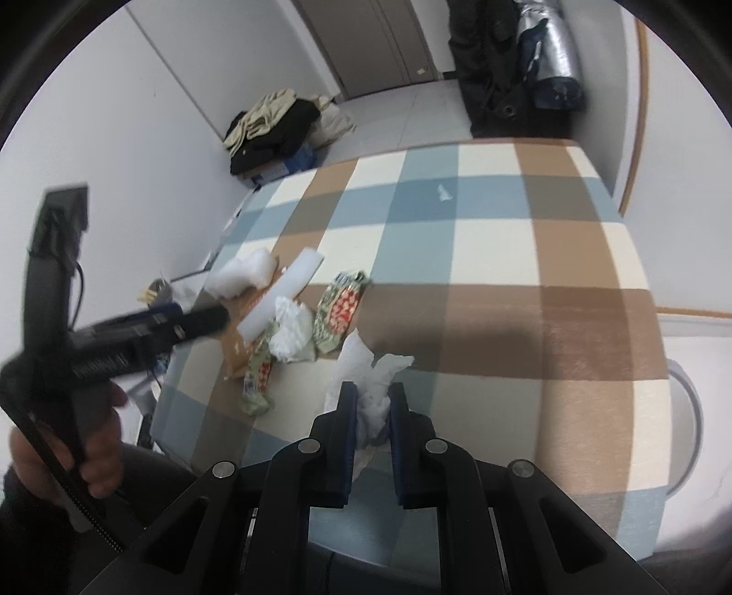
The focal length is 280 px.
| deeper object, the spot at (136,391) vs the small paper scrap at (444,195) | spot at (136,391) |
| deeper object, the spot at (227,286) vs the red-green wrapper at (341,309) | spot at (227,286) |
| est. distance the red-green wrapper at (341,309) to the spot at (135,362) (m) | 0.14 |
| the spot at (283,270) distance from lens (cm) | 25 |
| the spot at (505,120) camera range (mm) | 294 |
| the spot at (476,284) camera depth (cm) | 18 |
